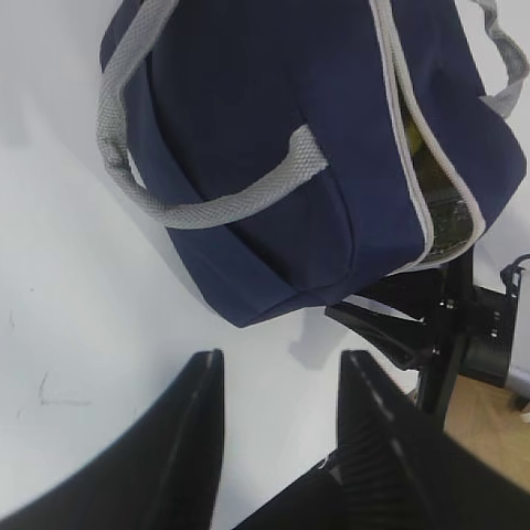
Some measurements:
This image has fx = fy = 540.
Please estimate the fingertips' distance from the zipper seen at x=396, y=74. Reply in plain English.
=> Something like 0.202 metres.
In this image, is the grey webbing handle seen at x=306, y=160 less than 0.2 metres from the tips of the fingers?
=> Yes
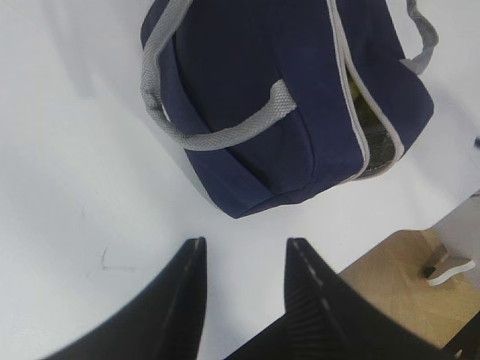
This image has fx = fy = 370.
Please estimate the fingertips' distance from the grey webbing handle seen at x=417, y=64. Reply in plain English.
=> Something like 0.292 metres.
In this image, is the bag seen at x=334, y=103 less than 0.3 metres from the tips of the fingers?
=> Yes
